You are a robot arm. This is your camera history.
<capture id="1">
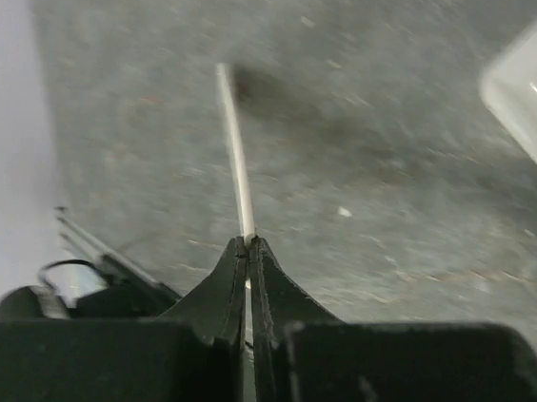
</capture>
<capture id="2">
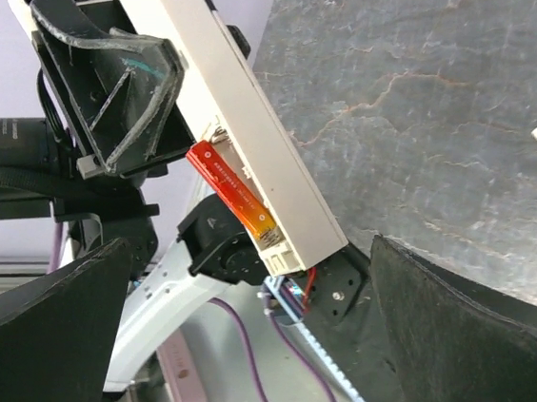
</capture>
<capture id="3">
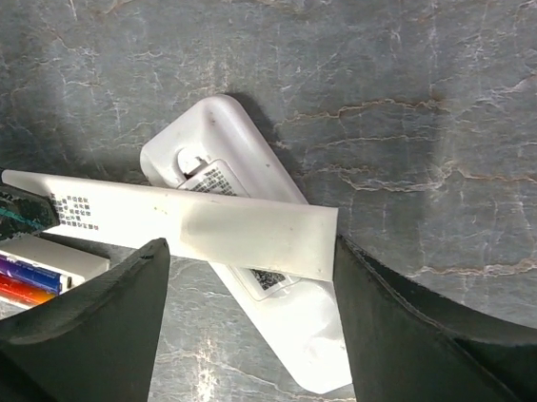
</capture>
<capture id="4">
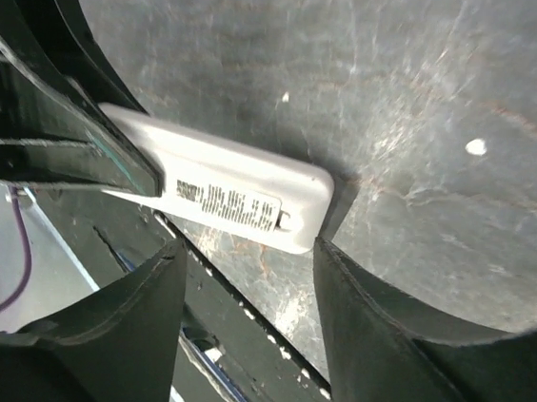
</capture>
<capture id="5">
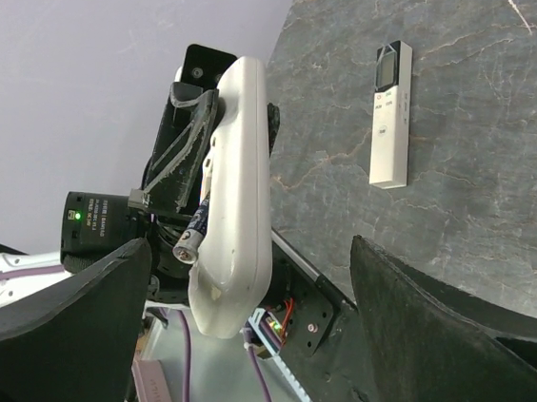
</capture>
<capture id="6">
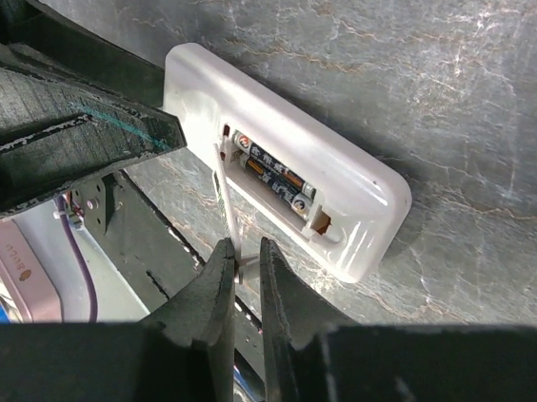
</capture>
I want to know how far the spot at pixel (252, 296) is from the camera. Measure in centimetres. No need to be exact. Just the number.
10

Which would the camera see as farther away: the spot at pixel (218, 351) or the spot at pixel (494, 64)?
spot at pixel (494, 64)

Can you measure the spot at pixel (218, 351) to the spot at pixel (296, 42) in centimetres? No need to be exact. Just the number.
14

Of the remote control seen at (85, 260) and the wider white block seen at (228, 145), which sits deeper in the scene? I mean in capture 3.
remote control

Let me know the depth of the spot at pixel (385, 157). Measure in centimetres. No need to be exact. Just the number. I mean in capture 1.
19

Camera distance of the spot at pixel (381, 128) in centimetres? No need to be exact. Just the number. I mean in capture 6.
15

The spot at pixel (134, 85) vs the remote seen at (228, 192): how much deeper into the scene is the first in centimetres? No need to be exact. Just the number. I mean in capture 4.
10

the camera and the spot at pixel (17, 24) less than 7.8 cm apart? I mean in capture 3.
No

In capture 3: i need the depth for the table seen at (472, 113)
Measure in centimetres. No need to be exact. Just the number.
15

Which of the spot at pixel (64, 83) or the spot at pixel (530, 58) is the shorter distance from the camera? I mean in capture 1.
spot at pixel (530, 58)

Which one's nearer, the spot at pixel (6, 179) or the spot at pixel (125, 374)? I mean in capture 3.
spot at pixel (125, 374)

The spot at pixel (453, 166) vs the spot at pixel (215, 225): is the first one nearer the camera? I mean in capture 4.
Yes

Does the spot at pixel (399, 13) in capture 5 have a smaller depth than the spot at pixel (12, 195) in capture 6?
No

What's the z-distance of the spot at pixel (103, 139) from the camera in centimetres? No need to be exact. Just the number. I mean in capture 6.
15

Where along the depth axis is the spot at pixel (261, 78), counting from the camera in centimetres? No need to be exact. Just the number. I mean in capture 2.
61

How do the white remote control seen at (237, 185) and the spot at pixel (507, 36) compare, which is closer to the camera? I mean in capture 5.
white remote control seen at (237, 185)

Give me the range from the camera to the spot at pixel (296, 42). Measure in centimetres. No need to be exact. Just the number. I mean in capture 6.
16

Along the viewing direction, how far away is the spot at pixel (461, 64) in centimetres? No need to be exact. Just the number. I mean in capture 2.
35

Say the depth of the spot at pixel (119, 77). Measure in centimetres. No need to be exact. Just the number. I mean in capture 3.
17

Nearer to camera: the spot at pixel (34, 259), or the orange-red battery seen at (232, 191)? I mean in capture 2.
orange-red battery seen at (232, 191)

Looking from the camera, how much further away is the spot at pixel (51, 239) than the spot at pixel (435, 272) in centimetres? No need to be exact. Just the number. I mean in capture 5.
31

